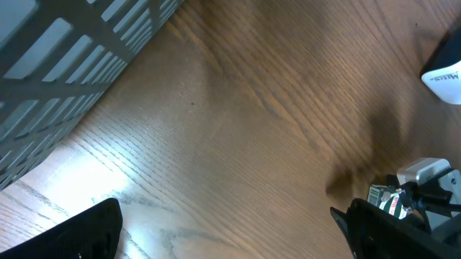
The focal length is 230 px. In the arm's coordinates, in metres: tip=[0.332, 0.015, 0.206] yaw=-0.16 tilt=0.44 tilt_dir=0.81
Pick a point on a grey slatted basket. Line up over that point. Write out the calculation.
Grey slatted basket: at (73, 40)
Spot straight below the gripper: (188, 140)
Gap right in the picture ≈ -0.067 m
Gap up in the picture ≈ 0.074 m
Picture right, in the arm's axes = (cos(yaw), sin(yaw)) = (cos(-0.16), sin(-0.16)) = (0.987, -0.159)
Picture up, in the arm's axes = (-sin(yaw), cos(yaw)) = (0.159, 0.987)
Move = gap right × picture right + gap up × picture up = -0.067 × (0.987, -0.159) + 0.074 × (0.159, 0.987) = (-0.054, 0.084) m
Target = tip + move = (0.332, 0.015) + (-0.054, 0.084) = (0.278, 0.099) m
Length of the move = √((-0.054)² + 0.084²) = 0.100 m
Lined up before moving (within 0.02 m)? 0.100 ≥ 0.02, so no
